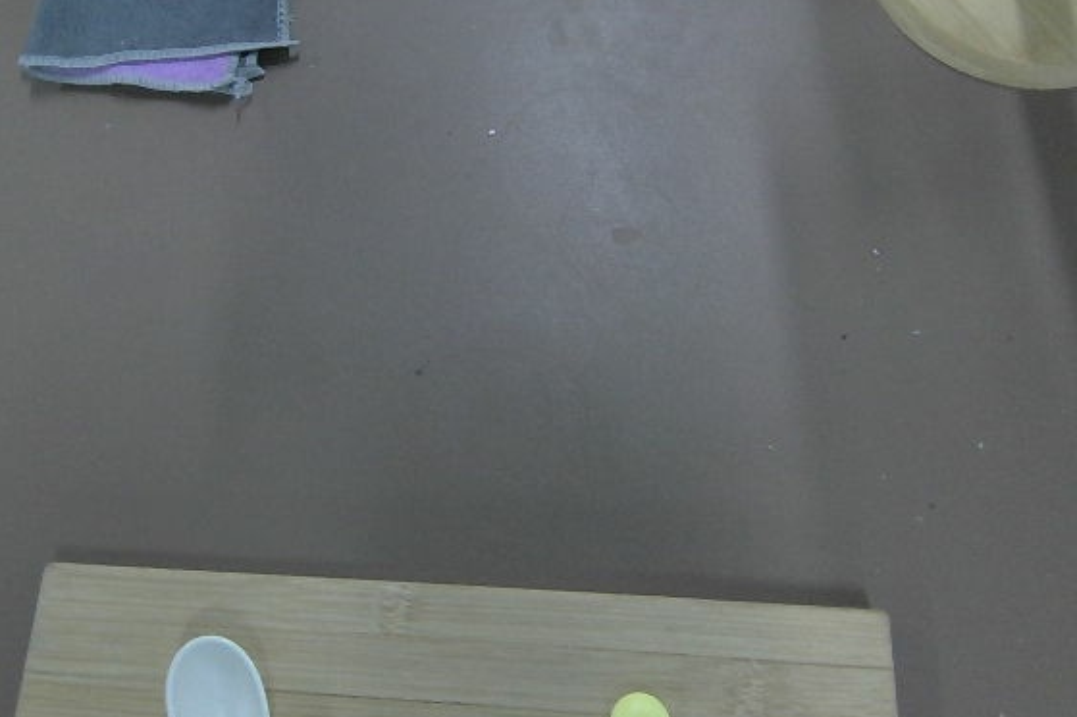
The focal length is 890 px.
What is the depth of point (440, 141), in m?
0.43
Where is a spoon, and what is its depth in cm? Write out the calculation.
Position in the image: (214, 685)
Edge pixels: (166, 698), (264, 698)
Size in the image = 264 - 166 = 98 px
Real size ≈ 3.5 cm
Depth = focal length × real size / size in the image = 890 × 3.5 / 98 = 31.8 cm
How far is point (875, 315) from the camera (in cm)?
38.8
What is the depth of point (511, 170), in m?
0.42
